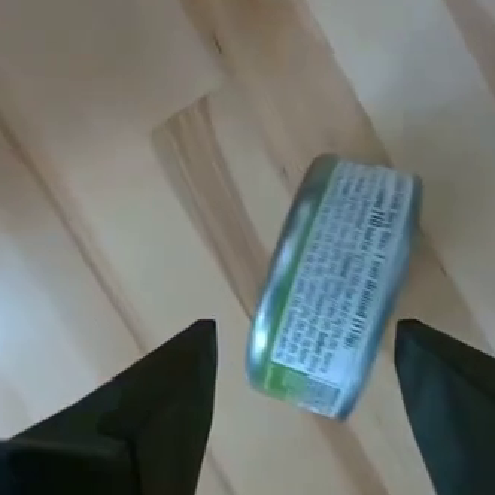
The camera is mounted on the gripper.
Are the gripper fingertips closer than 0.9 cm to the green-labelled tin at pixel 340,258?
no
